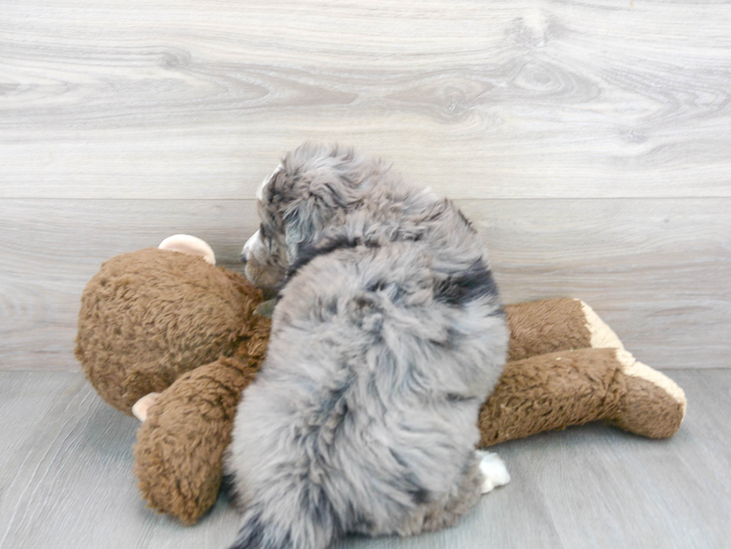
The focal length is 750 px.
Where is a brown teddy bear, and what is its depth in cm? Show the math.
Pixel: (227, 349)
Edge pixels: (78, 358), (685, 397)
Size in the image = sqrt((685 - 78)^2 + (397 - 358)^2) = 608 px
Real size: about 55.0 cm
Distance from the camera = focal length * real size / size in the image = 750 * 55.0 / 608 = 67.8 cm
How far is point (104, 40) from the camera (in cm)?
74.6
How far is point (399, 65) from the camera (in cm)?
75.3
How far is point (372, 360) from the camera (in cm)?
58.1
